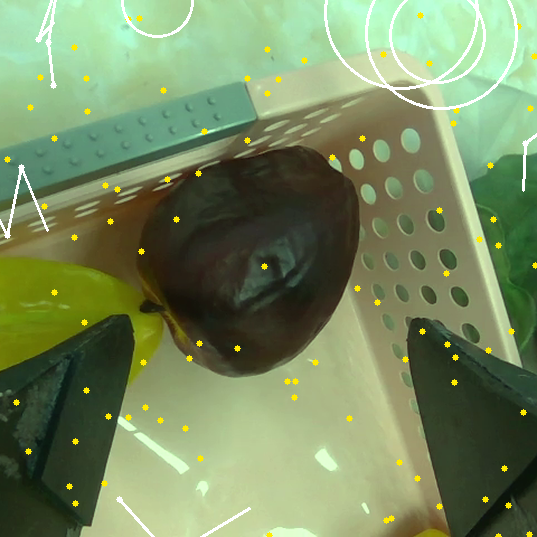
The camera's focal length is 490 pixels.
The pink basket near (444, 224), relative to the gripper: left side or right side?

Right.

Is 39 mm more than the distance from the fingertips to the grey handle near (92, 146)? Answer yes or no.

No.

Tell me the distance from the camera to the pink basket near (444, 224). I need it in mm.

170 mm.

